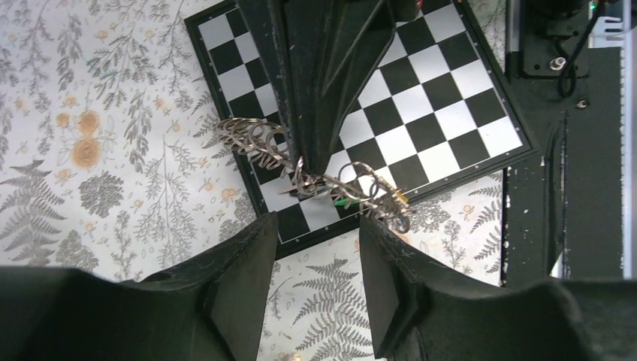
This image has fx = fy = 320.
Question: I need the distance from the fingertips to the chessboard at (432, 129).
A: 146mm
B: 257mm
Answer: B

